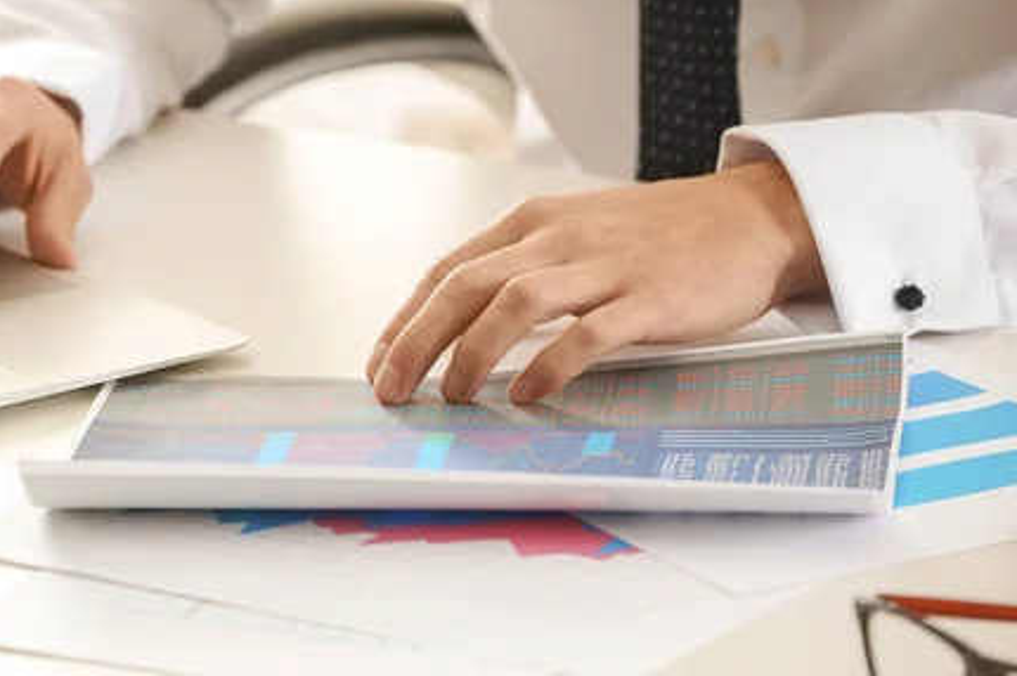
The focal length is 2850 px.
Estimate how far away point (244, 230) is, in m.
1.19
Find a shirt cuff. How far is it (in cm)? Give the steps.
Location: (885, 218)
Edge pixels: (791, 124), (989, 325)
Apparent size = sqrt((989 - 791)^2 + (325 - 124)^2) = 282 px
Physical size: about 10.6 cm
Distance from the camera = focal length * physical size / apparent size = 2850 * 10.6 / 282 = 107.1 cm
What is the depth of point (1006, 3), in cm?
131.8
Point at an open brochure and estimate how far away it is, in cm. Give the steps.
Location: (512, 447)
Edge pixels: (22, 469), (895, 426)
Apparent size = sqrt((895 - 22)^2 + (469 - 426)^2) = 874 px
Physical size: about 27.5 cm
Distance from the camera = focal length * physical size / apparent size = 2850 * 27.5 / 874 = 89.7 cm
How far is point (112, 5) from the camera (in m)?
1.47
